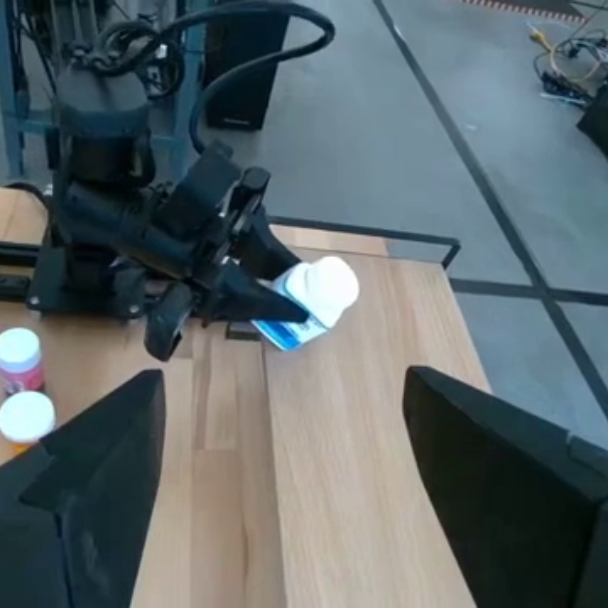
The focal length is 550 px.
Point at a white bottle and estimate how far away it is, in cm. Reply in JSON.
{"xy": [318, 284], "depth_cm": 42.3}
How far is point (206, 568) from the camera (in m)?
0.463
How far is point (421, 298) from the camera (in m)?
0.514
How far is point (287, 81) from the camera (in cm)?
245.3
